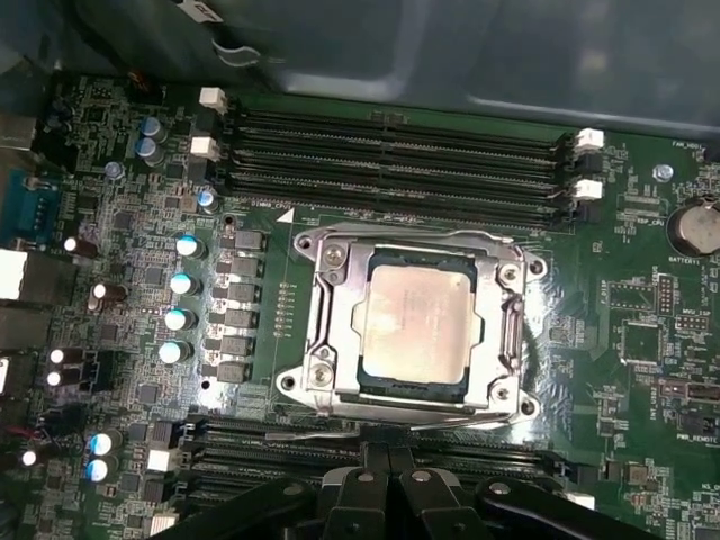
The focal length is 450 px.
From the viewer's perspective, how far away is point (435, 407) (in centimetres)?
17.2

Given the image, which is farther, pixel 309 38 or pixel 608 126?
pixel 608 126

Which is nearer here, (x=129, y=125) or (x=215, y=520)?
(x=215, y=520)

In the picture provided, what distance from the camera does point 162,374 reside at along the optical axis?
0.176 metres

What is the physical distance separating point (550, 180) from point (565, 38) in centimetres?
5.7

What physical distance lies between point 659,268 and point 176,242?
0.203 metres

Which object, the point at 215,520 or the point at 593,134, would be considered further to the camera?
the point at 593,134

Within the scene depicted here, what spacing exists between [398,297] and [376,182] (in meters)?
0.049

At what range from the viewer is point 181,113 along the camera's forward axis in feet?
0.624

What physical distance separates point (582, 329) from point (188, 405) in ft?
0.532

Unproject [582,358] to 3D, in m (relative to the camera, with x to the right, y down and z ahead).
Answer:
(0.091, 0.034, 0.181)

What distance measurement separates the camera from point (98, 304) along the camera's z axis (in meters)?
0.176

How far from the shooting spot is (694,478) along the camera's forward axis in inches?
6.92

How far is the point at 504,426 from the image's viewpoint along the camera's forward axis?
17.6 centimetres

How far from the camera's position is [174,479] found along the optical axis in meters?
0.159

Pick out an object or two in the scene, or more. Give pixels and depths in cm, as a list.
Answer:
- cpu (419, 321): 17.3 cm
- green motherboard (630, 338): 18.2 cm

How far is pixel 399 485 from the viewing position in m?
0.113

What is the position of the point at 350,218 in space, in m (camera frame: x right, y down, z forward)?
(-0.004, -0.024, 0.185)
